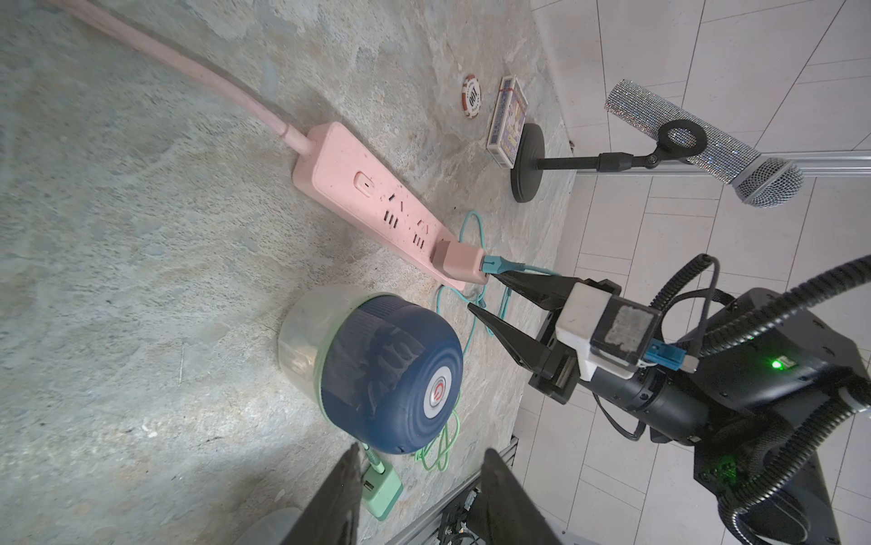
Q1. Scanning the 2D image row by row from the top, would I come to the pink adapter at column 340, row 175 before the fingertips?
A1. yes

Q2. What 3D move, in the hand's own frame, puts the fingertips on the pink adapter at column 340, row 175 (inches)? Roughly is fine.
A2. left by 2 in; up by 2 in; forward by 6 in

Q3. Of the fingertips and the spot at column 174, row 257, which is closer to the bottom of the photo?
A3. the fingertips

